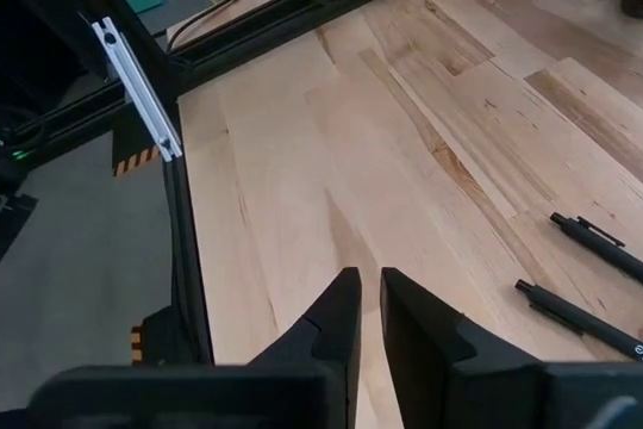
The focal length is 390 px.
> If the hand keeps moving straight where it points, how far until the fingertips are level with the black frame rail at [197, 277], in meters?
0.179 m
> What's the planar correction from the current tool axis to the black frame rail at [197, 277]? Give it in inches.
5.0 in left / 4.0 in down
